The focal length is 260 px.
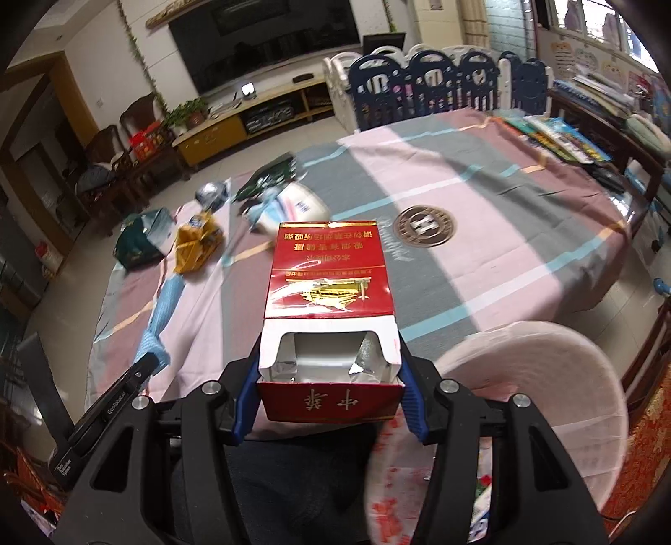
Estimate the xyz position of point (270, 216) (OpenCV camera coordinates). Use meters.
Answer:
(-0.086, -0.076, 0.343)

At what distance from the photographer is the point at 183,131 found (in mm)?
1848

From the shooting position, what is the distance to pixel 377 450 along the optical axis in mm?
174

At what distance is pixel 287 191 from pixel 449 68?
1597 millimetres

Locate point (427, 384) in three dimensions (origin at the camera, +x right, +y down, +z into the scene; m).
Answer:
(0.032, 0.038, 0.077)

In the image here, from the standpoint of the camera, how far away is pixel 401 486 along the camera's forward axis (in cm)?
17.9

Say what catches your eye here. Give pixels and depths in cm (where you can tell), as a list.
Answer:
- white trash basket (545, 377)
- striped tablecloth (482, 235): 29.4 cm

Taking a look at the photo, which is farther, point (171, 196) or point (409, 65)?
point (171, 196)

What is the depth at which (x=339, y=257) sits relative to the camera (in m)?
0.122

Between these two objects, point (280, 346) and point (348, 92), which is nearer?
point (280, 346)

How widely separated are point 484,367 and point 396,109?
62.71 inches

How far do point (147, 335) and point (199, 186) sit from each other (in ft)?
6.621

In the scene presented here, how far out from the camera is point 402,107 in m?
1.326

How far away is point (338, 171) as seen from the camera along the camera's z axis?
0.466 meters

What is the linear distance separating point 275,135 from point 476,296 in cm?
232.6

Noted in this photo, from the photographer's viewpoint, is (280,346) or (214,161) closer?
(280,346)

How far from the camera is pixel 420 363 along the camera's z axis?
90 millimetres

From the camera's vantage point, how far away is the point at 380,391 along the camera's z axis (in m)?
0.085
